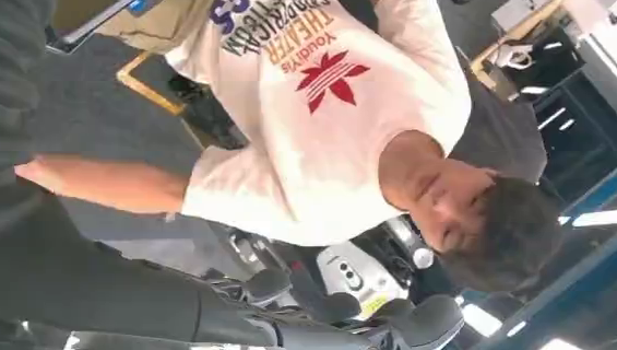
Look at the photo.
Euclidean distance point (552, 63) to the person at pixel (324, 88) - 2.50 metres
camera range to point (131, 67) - 2.16 metres
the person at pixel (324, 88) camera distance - 0.77 metres
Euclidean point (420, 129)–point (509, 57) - 2.08 metres
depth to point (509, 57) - 2.50 metres
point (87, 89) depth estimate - 2.13 metres
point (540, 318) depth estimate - 3.72 metres
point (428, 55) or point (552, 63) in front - point (428, 55)
